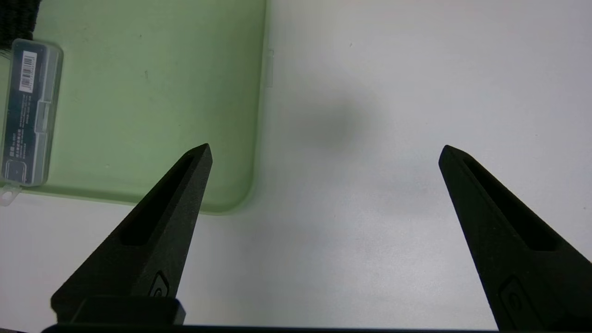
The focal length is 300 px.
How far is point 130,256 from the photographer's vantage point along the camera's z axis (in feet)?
0.225

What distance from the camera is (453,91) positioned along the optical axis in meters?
0.234

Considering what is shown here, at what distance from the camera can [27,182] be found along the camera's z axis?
262mm

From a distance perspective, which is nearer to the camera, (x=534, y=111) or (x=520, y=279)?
(x=520, y=279)

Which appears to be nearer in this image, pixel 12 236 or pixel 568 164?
pixel 568 164

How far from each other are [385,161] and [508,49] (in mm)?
126

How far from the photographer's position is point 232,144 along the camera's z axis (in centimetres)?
25.6

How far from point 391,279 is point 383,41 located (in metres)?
0.193

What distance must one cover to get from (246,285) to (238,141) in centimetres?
12.6

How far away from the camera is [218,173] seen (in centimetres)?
25.8

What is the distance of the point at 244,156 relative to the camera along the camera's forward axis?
0.255 meters

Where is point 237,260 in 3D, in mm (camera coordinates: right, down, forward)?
(-53, 80, 261)

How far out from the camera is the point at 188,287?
10.56 inches

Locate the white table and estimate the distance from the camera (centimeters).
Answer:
(392, 115), 24.1 centimeters

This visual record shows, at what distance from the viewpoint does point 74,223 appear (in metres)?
0.278

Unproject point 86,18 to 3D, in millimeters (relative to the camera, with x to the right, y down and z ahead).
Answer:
(-189, -133, 265)

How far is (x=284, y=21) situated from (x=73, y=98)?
202mm
